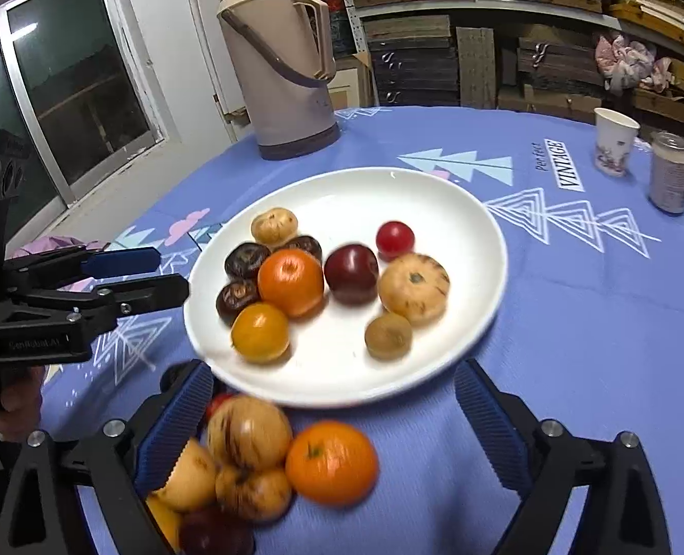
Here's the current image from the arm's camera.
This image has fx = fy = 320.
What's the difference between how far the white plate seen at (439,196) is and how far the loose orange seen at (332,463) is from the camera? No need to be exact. Around 153 millimetres
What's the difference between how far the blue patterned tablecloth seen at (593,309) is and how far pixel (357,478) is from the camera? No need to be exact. Around 59 millimetres
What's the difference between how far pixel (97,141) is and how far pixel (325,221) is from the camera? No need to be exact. Around 667 millimetres
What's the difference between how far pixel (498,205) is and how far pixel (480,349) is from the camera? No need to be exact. Around 107 millimetres
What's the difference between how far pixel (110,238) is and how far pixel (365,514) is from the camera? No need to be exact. Around 932 millimetres
